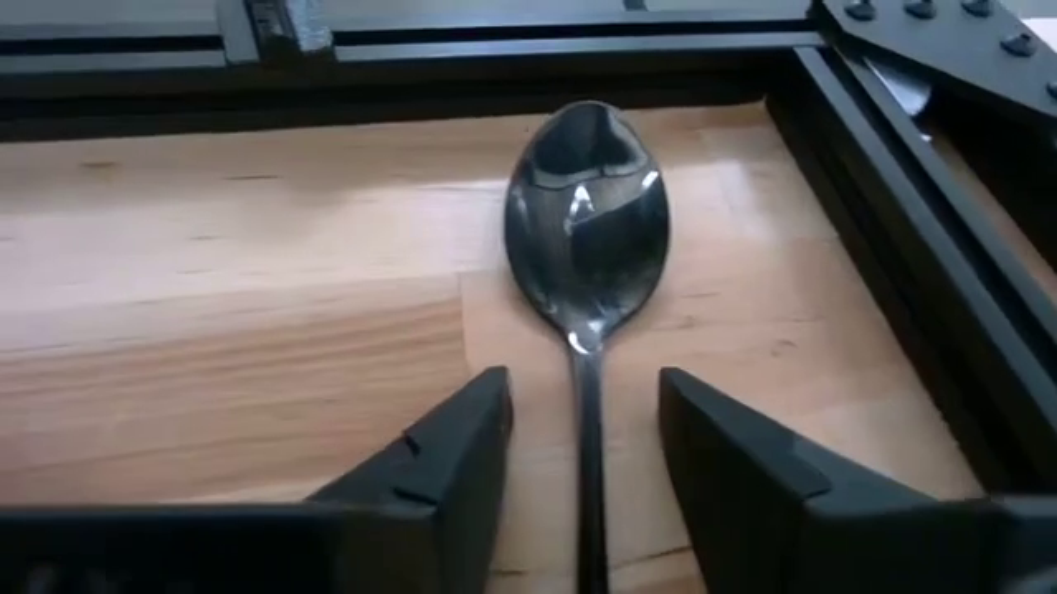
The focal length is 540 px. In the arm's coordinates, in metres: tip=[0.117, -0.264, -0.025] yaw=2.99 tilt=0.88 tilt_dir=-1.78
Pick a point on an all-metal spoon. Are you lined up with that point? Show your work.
All-metal spoon: at (588, 223)
Going straight down, the gripper lands at: (590, 390)
Gap right in the picture ≈ -0.002 m
Gap up in the picture ≈ 0.026 m
Picture right, in the arm's axes = (cos(yaw), sin(yaw)) = (cos(2.99), sin(2.99)) = (-0.989, 0.151)
Picture up, in the arm's axes = (-sin(yaw), cos(yaw)) = (-0.151, -0.989)
Move = gap right × picture right + gap up × picture up = -0.002 × (-0.989, 0.151) + 0.026 × (-0.151, -0.989) = (-0.002, -0.026) m
Target = tip + move = (0.117, -0.264) + (-0.002, -0.026) = (0.115, -0.290) m
Length of the move = √((-0.002)² + (-0.026)²) = 0.026 m
Lined up (within 0.02 m)? 0.026 ≥ 0.02, so no
